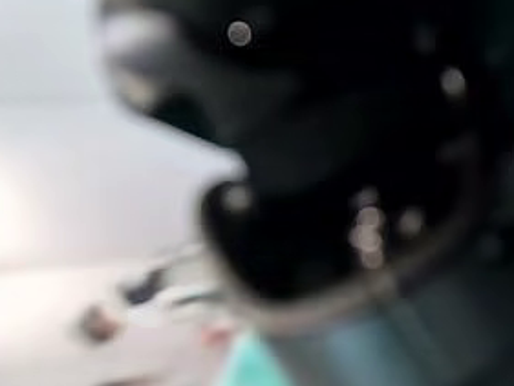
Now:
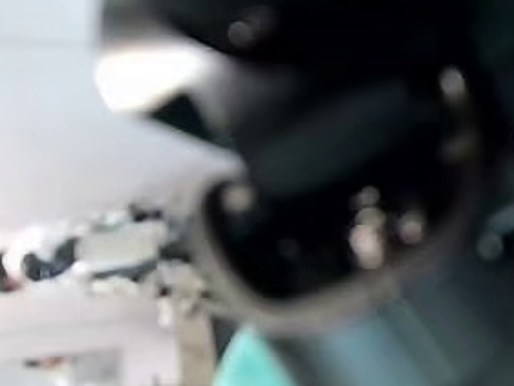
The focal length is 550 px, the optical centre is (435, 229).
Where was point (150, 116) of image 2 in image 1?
on the gripper
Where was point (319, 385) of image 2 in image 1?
on the gripper
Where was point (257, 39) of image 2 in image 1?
on the gripper
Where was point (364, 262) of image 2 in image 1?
on the gripper
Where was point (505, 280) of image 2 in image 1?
on the gripper
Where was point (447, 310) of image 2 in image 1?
on the gripper
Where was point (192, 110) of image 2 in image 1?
on the gripper
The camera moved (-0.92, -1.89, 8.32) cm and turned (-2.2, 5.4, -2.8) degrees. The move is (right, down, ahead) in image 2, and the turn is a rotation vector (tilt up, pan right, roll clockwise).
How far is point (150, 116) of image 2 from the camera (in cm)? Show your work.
In image 1: it moves with the camera, so can't triangulate
Estimated depth ≈ 6.5 cm
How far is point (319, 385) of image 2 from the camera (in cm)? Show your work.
In image 1: it moves with the camera, so can't triangulate
Estimated depth ≈ 6.4 cm
